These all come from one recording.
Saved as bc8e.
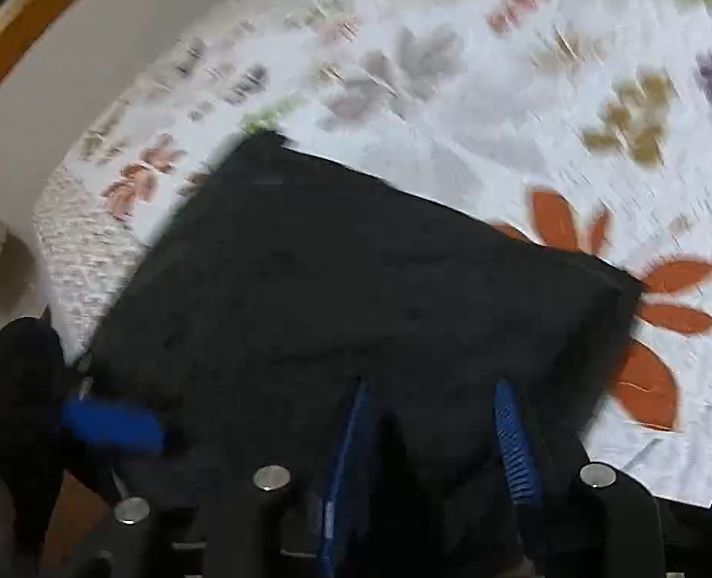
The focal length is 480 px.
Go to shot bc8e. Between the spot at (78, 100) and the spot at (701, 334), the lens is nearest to the spot at (701, 334).
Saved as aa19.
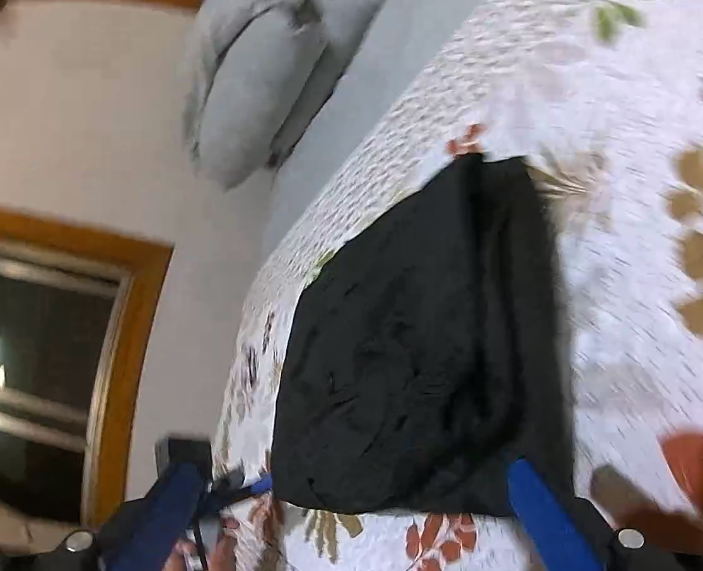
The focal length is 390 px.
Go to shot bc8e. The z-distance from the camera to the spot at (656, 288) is 0.184 m.
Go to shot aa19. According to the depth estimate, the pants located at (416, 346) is 0.195 m from the camera.
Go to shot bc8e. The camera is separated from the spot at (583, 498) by 0.069 m.
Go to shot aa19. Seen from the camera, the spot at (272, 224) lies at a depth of 1.159 m.
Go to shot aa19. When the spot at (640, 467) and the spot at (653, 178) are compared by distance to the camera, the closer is the spot at (640, 467).
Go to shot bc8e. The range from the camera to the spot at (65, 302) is 0.578 m.
